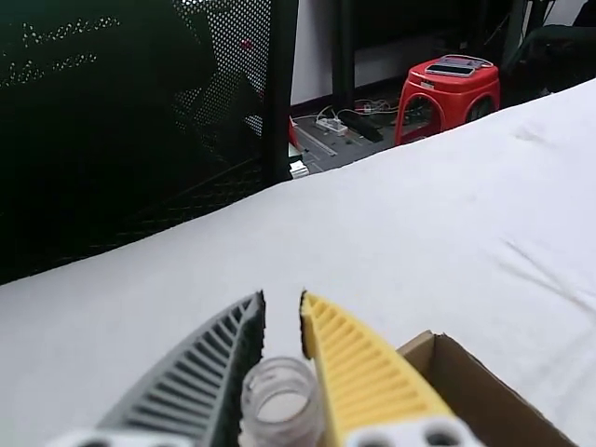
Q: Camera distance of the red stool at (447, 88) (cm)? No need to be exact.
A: 126cm.
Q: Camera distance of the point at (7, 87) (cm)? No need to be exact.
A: 35cm.
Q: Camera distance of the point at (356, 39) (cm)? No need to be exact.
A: 182cm.
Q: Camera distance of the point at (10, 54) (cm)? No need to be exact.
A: 34cm.
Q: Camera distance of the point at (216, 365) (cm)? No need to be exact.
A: 9cm.
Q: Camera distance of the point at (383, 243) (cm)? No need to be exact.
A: 29cm.
